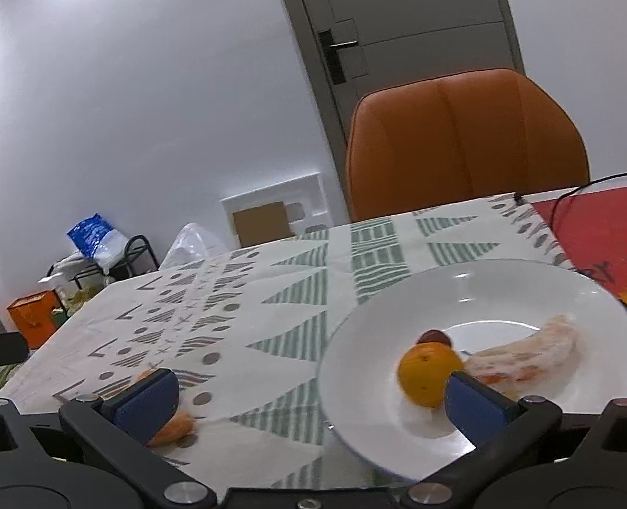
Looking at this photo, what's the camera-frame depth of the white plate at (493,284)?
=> 30.2 centimetres
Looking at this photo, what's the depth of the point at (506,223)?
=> 42.7 centimetres
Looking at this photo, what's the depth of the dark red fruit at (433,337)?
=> 26.8 centimetres
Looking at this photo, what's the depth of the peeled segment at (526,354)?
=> 22.8 centimetres
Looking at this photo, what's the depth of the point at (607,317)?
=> 21.7 centimetres
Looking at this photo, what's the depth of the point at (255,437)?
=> 26.6 centimetres
